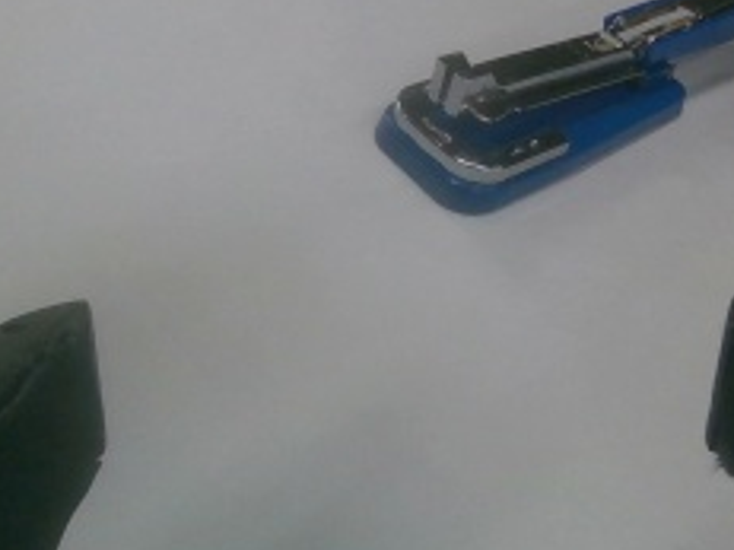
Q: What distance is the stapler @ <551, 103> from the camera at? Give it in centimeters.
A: 25.0 centimetres.
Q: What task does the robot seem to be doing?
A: Probably reaching for an object to pick up
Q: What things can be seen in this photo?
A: A blue and silver stapler on a plain pale surface, with two dark gripper fingers at the edges.
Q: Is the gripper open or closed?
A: The gripper is open, with its fingers wide apart.
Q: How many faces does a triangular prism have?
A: Five faces
